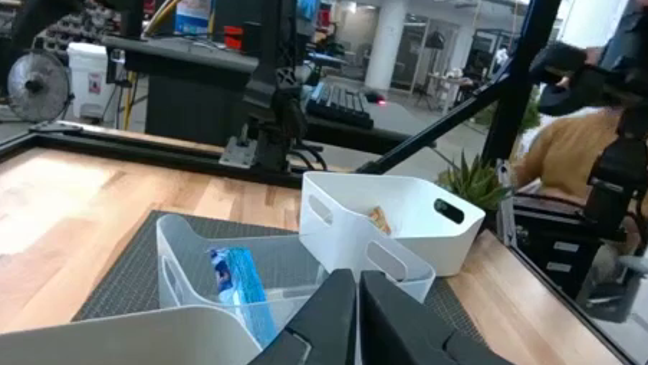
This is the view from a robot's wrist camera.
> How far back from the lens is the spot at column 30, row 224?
Approximately 48.5 cm.
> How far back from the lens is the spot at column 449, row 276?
Approximately 55.1 cm.
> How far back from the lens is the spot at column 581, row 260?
Approximately 85.3 cm.
